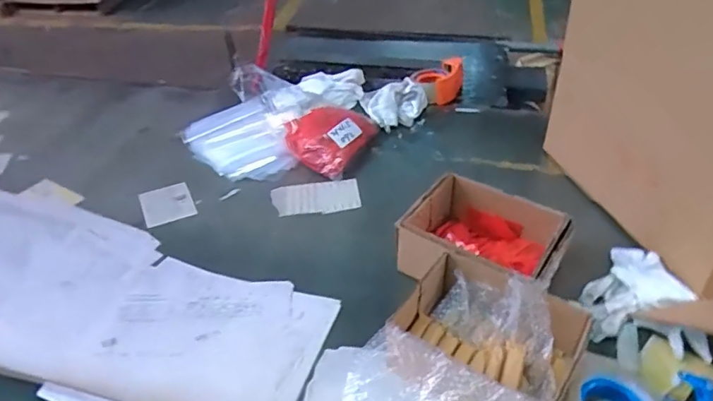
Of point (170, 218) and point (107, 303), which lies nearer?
point (107, 303)

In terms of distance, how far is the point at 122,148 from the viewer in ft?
3.816

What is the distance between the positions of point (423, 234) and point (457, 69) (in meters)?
0.565

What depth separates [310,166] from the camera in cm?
93.5

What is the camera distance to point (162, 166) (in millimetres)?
1069

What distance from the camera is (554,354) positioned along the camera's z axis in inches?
24.12

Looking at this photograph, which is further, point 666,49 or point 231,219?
point 231,219

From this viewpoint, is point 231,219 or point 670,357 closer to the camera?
point 670,357

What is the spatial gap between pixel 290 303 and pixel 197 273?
0.172 metres

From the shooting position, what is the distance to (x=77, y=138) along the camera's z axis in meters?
1.284

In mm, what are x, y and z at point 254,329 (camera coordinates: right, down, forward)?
(-136, 172, 687)

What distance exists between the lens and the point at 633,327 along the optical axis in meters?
0.658

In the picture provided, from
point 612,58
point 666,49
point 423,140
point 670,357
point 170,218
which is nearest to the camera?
point 670,357

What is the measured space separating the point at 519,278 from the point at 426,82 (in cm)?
59.2

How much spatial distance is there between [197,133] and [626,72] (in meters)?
0.786

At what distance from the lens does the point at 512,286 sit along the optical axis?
61.4cm

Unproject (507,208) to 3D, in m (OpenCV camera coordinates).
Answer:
(0.223, 0.012, 0.759)

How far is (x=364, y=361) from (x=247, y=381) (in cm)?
17.1

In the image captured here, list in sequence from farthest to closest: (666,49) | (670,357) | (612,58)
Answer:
(612,58)
(666,49)
(670,357)

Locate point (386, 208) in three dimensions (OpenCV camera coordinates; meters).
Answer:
(0.051, 0.014, 0.878)

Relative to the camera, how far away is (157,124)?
125.2cm

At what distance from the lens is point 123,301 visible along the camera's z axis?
2.437ft

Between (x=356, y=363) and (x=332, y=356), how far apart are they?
0.393ft
